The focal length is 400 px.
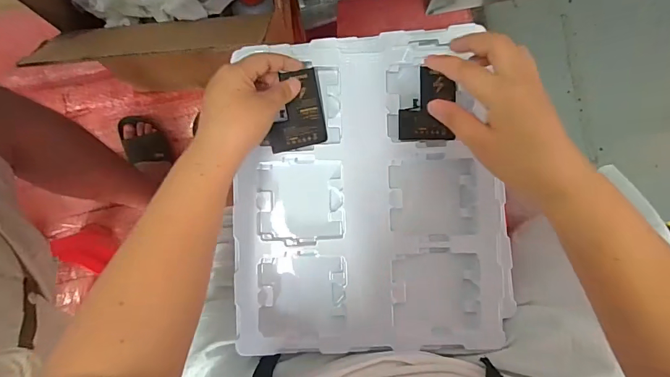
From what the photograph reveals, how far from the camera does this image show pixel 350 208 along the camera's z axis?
0.417 m

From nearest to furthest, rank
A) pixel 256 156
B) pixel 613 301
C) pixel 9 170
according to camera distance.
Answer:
pixel 613 301 < pixel 256 156 < pixel 9 170

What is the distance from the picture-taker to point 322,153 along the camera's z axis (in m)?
0.417

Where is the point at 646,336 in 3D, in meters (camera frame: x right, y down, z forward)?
(0.214, 0.102, 0.273)

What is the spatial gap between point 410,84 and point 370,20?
24.57 inches

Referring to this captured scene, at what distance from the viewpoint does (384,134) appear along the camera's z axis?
41.8 cm

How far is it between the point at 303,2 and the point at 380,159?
0.194 meters

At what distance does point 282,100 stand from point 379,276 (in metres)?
0.206

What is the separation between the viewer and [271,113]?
1.184 feet

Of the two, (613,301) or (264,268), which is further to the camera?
(264,268)

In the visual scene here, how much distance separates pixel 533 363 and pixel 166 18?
28.28 inches

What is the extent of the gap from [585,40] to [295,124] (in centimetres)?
93.0

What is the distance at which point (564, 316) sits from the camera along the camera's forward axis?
41.7cm

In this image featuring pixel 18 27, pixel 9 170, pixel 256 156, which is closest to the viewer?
pixel 256 156

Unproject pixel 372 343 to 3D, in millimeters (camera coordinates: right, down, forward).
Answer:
(39, 160, 411)

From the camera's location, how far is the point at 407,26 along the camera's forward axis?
0.960 m

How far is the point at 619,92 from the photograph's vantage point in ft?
3.442

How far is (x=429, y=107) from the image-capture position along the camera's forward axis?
13.38 inches

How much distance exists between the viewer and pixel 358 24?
0.974 metres

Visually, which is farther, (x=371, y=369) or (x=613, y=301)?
(x=371, y=369)

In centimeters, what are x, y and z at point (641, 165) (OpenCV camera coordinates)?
(80.8, -6.1, 104.6)

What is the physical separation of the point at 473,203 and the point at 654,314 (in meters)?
0.182
